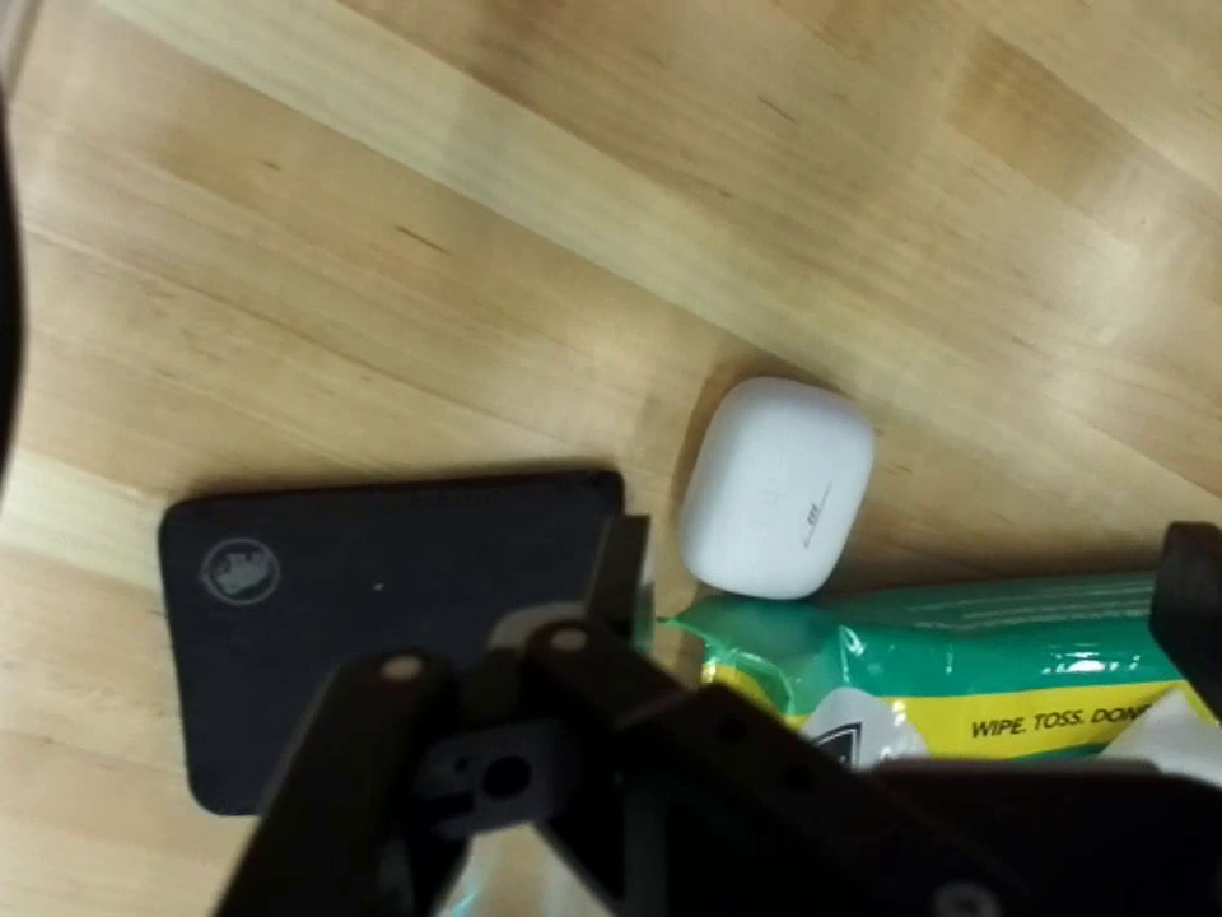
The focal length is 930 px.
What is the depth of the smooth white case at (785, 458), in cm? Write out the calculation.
Real span: about 6.2 cm
Edge pixels: (741, 594), (810, 386)
Apparent span = sqrt((810 - 741)^2 + (594 - 386)^2) = 219 px
Distance = focal length * real span / apparent span = 930 * 6.2 / 219 = 26.3 cm
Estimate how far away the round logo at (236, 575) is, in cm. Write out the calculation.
Real span: about 1.9 cm
Edge pixels: (215, 597), (267, 546)
Apparent span = sqrt((267 - 215)^2 + (597 - 546)^2) = 73 px
Distance = focal length * real span / apparent span = 930 * 1.9 / 73 = 24.2 cm
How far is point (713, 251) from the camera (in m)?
0.26
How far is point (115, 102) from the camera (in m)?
0.21
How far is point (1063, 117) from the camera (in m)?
0.27
